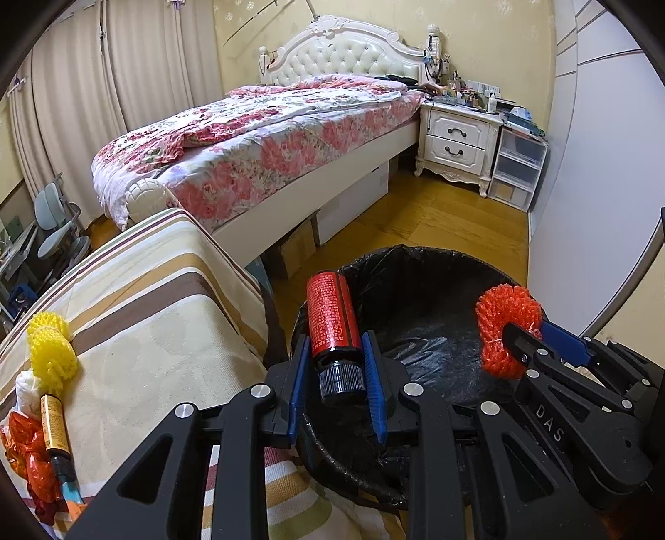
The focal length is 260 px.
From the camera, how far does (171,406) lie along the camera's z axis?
4.47 inches

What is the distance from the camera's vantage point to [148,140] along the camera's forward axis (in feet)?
2.780

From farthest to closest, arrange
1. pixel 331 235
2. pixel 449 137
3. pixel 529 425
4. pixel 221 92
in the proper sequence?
pixel 221 92 > pixel 449 137 > pixel 331 235 > pixel 529 425

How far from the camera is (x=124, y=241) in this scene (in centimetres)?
24.1

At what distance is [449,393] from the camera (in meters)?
0.262

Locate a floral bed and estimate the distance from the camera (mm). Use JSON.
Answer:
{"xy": [266, 137], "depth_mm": 613}

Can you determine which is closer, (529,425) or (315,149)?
(529,425)

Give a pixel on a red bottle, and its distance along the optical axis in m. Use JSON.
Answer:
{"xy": [333, 316], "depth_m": 0.117}

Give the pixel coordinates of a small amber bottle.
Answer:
(56,436)

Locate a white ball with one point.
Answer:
(27, 389)

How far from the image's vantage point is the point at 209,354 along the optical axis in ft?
0.461

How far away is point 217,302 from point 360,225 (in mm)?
1122

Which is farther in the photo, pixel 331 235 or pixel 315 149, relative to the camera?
pixel 331 235

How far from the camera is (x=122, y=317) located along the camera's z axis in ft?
0.518

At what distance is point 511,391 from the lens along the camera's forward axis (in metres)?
0.203

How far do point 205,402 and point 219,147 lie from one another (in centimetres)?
61.8

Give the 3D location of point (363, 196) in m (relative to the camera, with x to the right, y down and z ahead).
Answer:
(0.144, -0.431, 1.272)

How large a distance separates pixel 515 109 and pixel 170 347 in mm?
1816

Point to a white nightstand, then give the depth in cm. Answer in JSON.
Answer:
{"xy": [457, 141], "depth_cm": 130.1}

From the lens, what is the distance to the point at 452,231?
121.1cm

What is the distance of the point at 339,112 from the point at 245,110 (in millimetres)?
368

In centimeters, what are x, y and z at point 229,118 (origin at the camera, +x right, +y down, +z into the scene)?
(-35.2, -53.1, 66.6)

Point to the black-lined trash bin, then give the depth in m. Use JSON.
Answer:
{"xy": [420, 266], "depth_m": 0.295}
